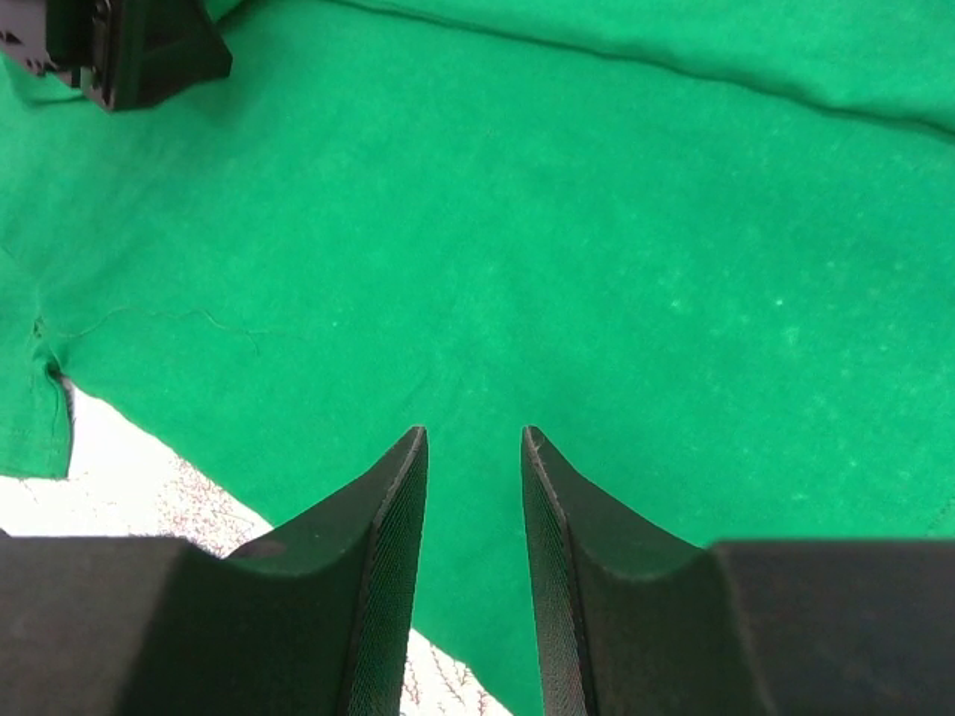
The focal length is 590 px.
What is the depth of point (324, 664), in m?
0.059
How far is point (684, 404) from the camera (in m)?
0.217
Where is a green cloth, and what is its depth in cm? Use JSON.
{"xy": [469, 234], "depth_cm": 25.3}
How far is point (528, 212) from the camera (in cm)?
24.6
